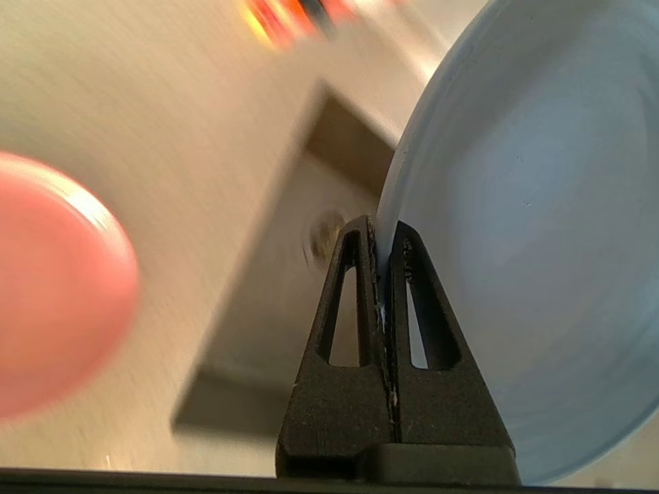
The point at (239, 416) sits 0.495 m from the camera.
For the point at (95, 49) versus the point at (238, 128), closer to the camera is the point at (95, 49).
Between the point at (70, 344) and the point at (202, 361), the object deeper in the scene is the point at (202, 361).
